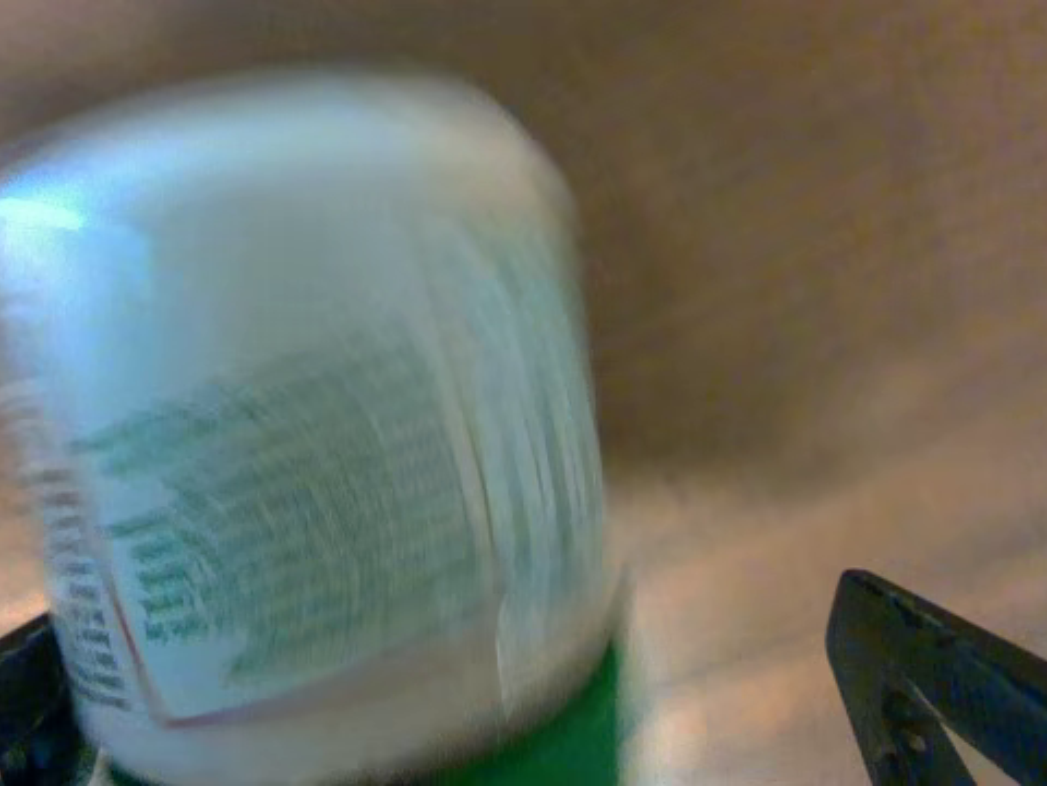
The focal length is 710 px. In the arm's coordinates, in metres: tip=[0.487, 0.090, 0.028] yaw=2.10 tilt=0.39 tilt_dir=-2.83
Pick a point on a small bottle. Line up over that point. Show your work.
Small bottle: at (169, 308)
Going straight down, the gripper lands at: (438, 571)
Offset right in the picture ≈ -0.035 m
Offset up in the picture ≈ 0.045 m
Picture right, in the arm's axes = (cos(yaw), sin(yaw)) = (cos(2.10), sin(2.10)) = (-0.505, 0.863)
Picture up, in the arm's axes = (-sin(yaw), cos(yaw)) = (-0.863, -0.505)
Move = offset right × picture right + offset up × picture up = -0.035 × (-0.505, 0.863) + 0.045 × (-0.863, -0.505) = (-0.021, -0.053) m
New position = tip + move = (0.487, 0.090) + (-0.021, -0.053) = (0.466, 0.037) m
Length of the move = √((-0.021)² + (-0.053)²) = 0.057 m
Lined up before the move (within 0.02 m)? 0.057 ≥ 0.02, so no
